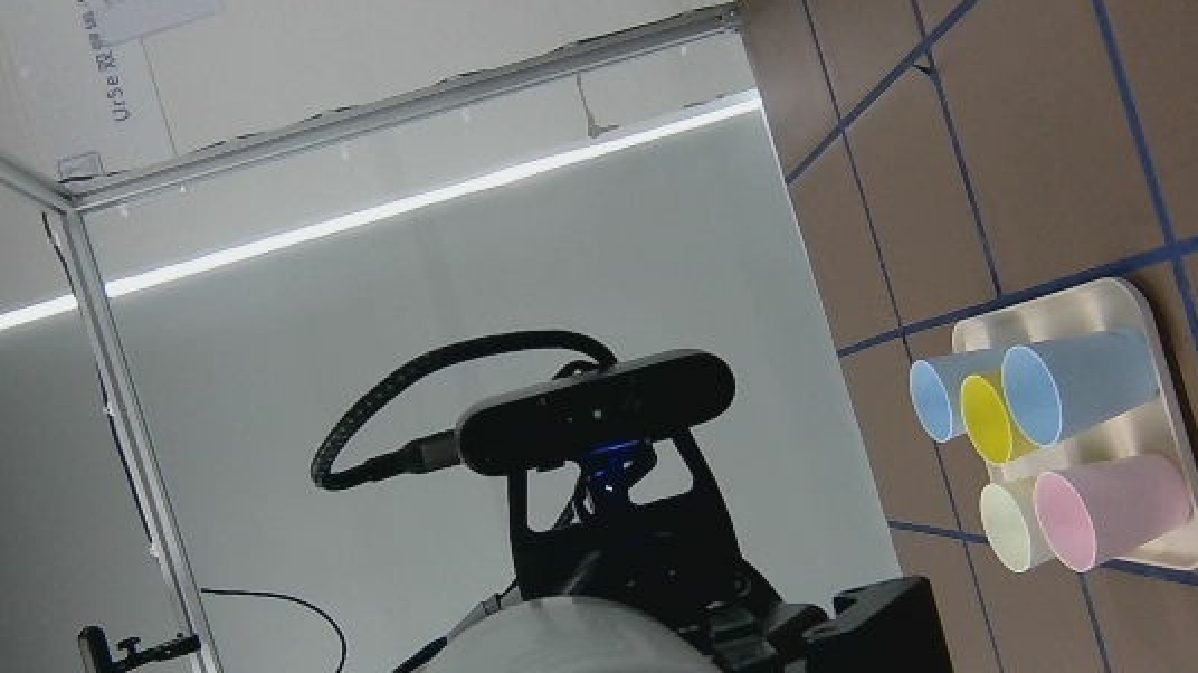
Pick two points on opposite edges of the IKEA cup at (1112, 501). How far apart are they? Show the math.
Physical size ≈ 6.7 cm
Opposite edges: (1097, 463), (1132, 551)
Apparent size = √((1132 - 1097)² + (551 - 463)²) = 95 px
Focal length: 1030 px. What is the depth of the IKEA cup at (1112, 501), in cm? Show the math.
Distance = focal length · physical size / apparent size = 1030 · 6.7 / 95 = 72.6 cm
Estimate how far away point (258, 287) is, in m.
2.366
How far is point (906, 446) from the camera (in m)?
1.269
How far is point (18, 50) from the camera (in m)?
2.397
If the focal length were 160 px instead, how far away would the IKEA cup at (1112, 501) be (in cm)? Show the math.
Distance = focal length · physical size / apparent size = 160 · 6.7 / 95 = 11.3 cm
